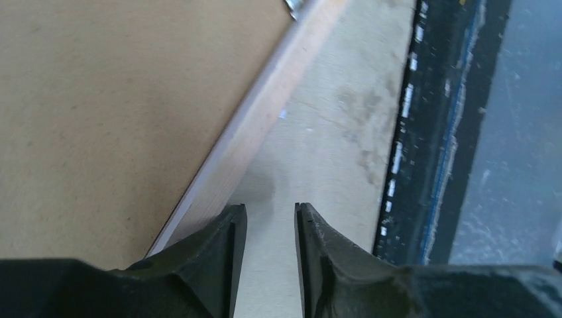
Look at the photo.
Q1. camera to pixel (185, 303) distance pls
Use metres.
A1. Approximately 0.067 m

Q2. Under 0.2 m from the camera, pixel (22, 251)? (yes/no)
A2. Yes

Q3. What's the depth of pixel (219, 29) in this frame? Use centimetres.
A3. Approximately 12.0 cm

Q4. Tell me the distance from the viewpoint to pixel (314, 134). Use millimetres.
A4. Approximately 168 mm

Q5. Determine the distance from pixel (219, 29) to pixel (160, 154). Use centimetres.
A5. Approximately 5.8 cm

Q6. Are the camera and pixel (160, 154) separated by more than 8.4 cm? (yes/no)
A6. Yes

